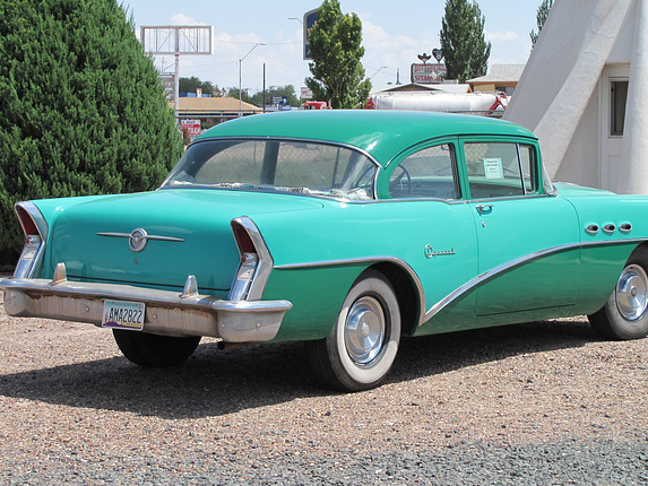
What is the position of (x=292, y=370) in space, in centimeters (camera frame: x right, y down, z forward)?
(-19, 76, 621)

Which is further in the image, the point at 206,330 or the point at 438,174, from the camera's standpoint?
the point at 438,174

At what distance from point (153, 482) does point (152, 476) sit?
7 centimetres

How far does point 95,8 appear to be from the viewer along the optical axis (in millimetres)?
11137

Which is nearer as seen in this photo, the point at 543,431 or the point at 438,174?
the point at 543,431

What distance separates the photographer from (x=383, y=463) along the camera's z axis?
4.24 m

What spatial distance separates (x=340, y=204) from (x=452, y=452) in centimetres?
155

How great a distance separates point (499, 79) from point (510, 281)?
197ft

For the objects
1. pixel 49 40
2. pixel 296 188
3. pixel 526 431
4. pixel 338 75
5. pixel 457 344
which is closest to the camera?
pixel 526 431

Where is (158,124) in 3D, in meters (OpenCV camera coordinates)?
(-1.81, -1.29, 11.31)

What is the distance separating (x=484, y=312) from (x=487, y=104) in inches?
876

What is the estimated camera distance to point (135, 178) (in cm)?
1099

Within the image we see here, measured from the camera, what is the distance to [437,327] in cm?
592

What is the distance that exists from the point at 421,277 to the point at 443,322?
17.1 inches

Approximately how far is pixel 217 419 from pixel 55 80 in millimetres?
6583

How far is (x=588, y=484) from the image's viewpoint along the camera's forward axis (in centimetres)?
400

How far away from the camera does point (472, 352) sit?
22.3 ft

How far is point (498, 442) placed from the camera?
4.57 metres

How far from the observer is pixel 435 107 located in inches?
1110

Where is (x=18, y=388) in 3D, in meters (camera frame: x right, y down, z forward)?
(-1.68, 0.80, 5.68)

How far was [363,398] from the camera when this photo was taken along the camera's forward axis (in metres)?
5.42

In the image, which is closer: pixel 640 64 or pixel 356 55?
pixel 640 64

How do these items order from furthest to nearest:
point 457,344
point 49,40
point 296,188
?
1. point 49,40
2. point 457,344
3. point 296,188
